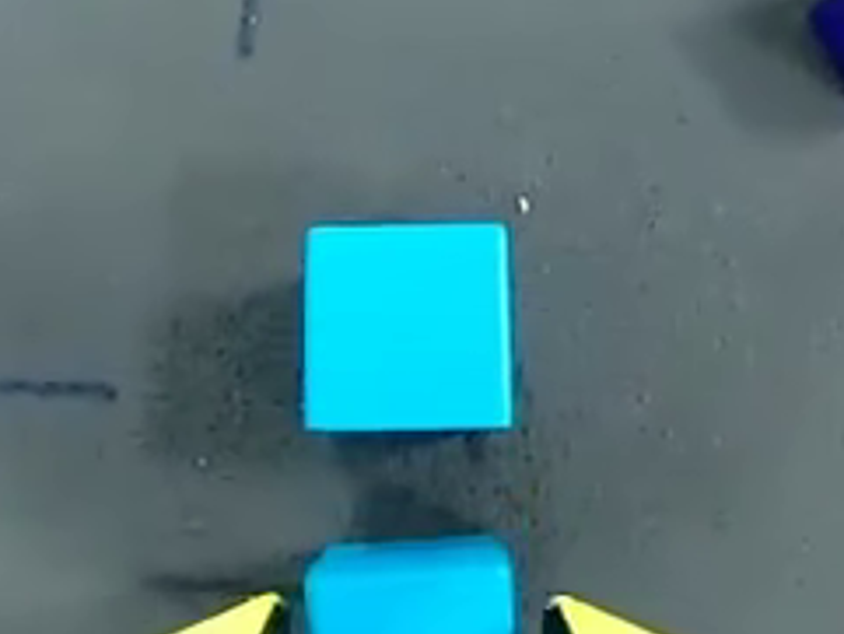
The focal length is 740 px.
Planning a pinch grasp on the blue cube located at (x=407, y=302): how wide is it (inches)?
1

